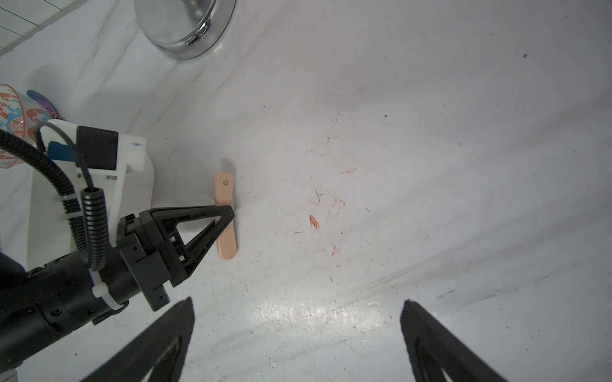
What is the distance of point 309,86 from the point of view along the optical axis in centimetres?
23.3

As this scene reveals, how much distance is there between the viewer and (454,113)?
191 mm

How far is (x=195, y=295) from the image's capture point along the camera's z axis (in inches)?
11.71

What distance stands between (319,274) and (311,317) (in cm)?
4.8

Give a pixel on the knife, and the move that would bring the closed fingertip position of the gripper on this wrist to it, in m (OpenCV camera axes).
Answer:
[228,243], offset (-0.086, 0.010, 0.171)

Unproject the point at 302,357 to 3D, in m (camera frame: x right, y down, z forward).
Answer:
(0.007, 0.181, 0.248)

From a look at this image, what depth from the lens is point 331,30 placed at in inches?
8.81

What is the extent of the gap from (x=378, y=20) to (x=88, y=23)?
17.76 inches

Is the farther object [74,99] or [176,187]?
[74,99]

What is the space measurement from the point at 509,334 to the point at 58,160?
393 mm

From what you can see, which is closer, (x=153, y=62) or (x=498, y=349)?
(x=498, y=349)

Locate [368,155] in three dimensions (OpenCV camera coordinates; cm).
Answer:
(7.2, -3.3, 21.6)

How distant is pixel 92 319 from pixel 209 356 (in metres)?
0.158

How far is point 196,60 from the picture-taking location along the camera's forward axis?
280mm

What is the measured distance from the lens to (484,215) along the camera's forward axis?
0.613 ft

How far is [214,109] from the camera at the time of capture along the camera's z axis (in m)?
0.275

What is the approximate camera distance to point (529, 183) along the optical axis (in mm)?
176
